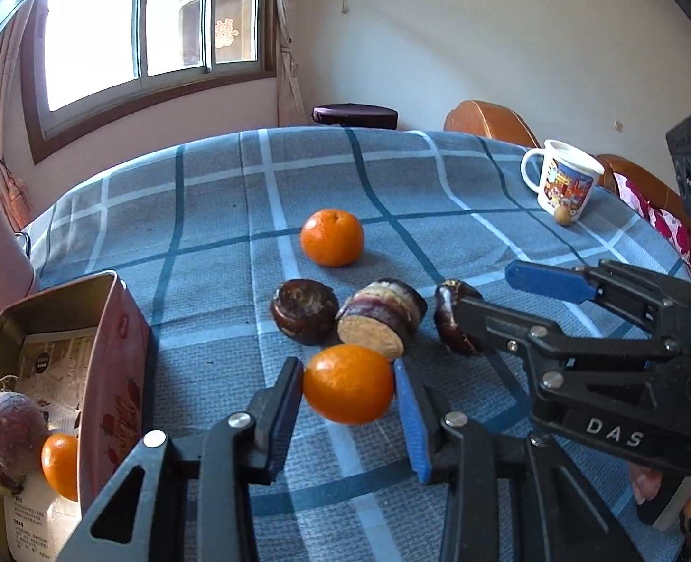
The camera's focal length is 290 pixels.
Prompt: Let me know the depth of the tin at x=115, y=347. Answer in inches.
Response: 4.5 inches

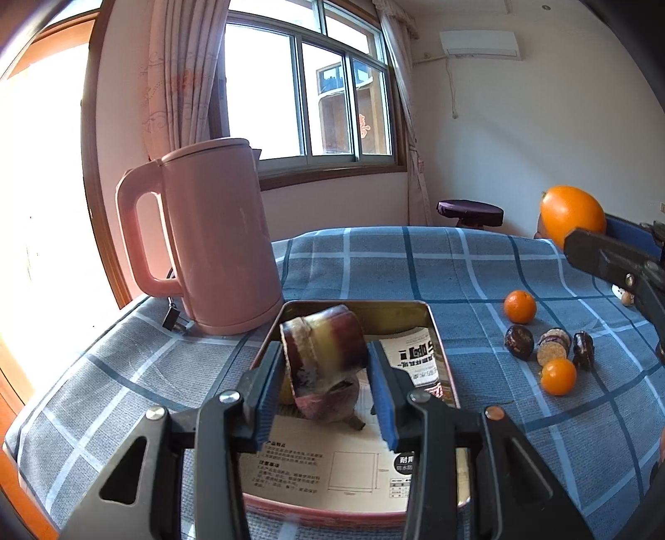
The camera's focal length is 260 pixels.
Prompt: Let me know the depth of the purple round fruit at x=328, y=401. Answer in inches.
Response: 6.2 inches

